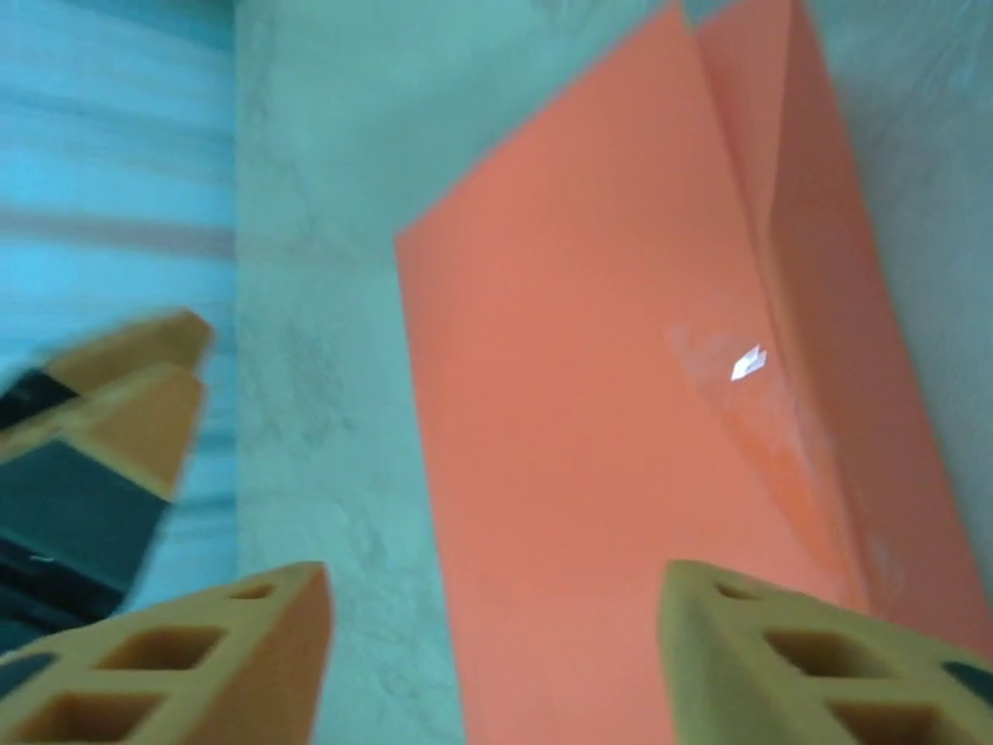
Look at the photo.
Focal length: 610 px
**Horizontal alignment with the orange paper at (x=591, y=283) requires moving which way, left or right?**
right

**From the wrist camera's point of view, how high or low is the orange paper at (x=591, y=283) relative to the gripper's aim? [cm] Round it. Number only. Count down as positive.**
-2

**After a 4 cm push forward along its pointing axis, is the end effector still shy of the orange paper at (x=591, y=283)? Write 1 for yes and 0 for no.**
1

